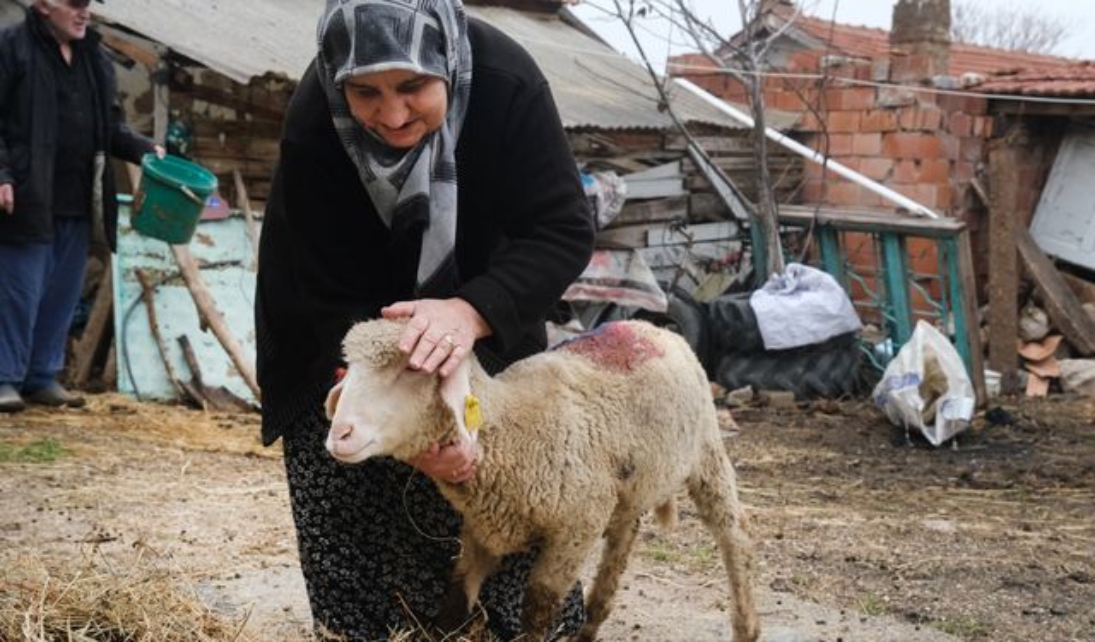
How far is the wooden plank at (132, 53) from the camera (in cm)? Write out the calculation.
Endpoints: (102, 35), (159, 63)
True size: about 41.6 cm
Apparent size = sqrt((159 - 102)^2 + (63 - 35)^2) = 64 px
Focal length: about 1330 px
Depth = focal length * true size / apparent size = 1330 * 41.6 / 64 = 864.5 cm
